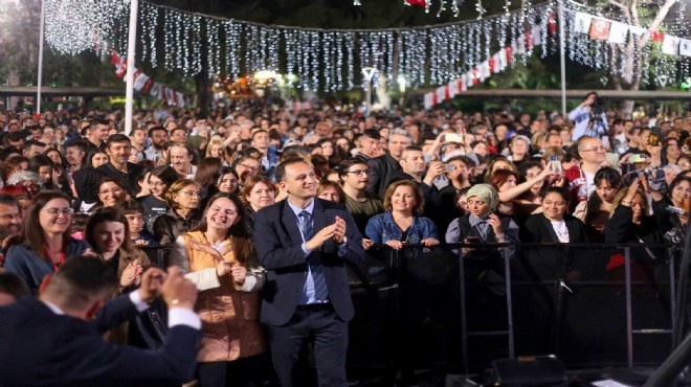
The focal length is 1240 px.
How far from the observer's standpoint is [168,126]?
21469 millimetres

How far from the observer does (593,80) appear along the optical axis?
44.1 meters

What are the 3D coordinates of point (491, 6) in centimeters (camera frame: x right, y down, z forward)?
(428, -548, 3650)

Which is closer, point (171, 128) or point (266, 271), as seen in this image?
point (266, 271)

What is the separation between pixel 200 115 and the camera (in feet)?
114

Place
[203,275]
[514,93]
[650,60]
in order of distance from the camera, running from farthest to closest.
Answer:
[514,93] > [650,60] > [203,275]

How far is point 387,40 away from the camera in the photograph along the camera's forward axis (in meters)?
33.4

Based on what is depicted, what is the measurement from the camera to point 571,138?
21125mm

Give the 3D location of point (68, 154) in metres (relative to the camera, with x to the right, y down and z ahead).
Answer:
(-3.18, -0.45, 14.28)

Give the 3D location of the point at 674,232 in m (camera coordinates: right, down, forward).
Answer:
(2.92, 0.35, 11.03)

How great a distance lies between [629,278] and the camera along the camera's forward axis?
32.8 ft

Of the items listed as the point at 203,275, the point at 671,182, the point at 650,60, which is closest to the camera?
the point at 203,275

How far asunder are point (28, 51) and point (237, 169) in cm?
1404

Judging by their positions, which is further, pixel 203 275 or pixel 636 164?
pixel 636 164

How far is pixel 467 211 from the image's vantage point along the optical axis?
11000 millimetres

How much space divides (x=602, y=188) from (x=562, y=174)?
2.95 feet

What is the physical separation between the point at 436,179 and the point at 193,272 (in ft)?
17.2

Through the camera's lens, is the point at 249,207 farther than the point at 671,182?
No

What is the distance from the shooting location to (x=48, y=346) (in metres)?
4.90

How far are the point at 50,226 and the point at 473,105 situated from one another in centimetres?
4075

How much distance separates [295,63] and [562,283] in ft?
83.8

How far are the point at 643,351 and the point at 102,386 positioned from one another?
600cm

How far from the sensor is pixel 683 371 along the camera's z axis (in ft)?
15.8
